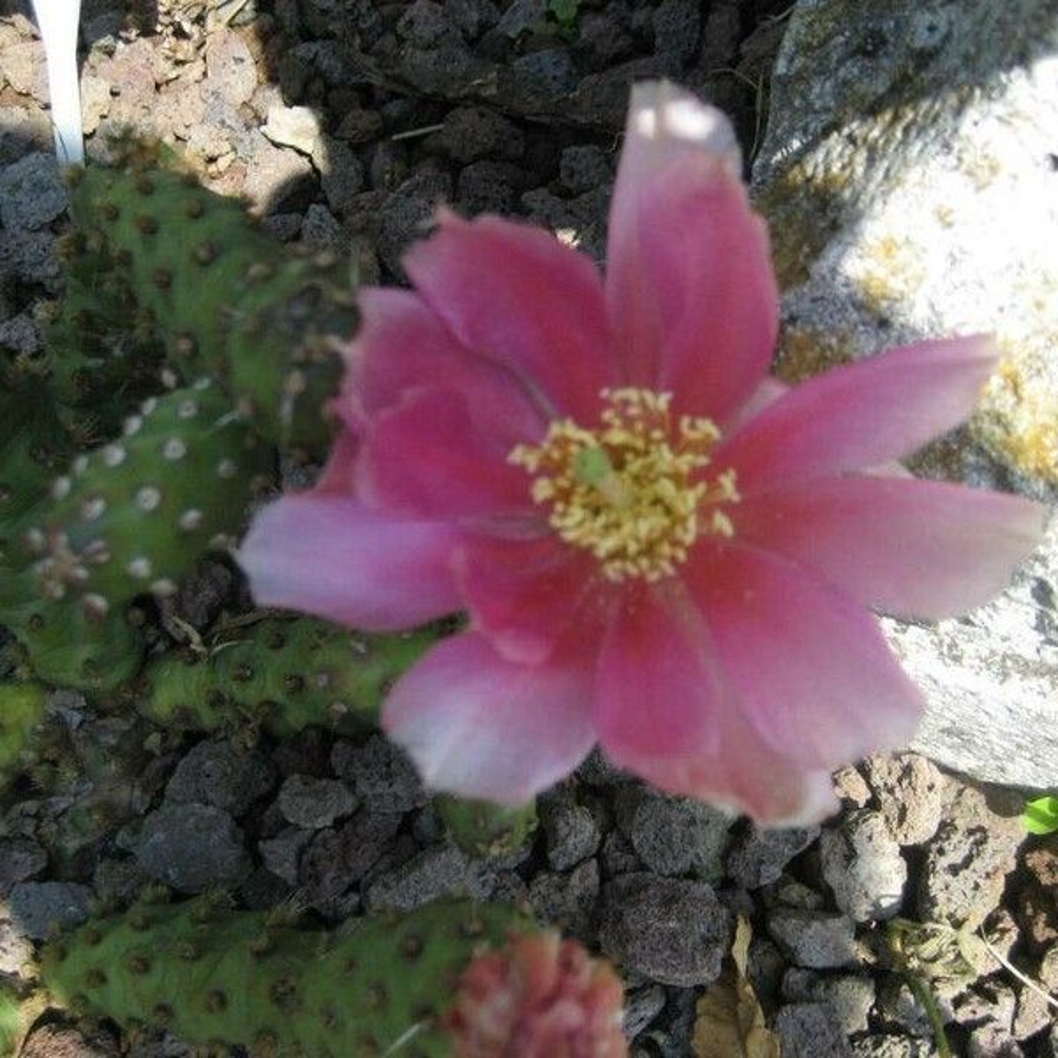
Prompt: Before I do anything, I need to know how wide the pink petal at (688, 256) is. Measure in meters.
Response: 0.016

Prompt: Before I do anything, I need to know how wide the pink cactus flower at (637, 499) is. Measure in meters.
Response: 0.070

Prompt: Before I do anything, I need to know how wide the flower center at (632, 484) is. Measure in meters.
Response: 0.024

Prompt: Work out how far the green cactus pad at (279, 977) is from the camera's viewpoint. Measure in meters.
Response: 0.258

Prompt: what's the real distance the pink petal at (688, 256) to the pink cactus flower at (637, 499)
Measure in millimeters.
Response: 26

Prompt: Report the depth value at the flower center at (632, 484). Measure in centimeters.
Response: 21.8

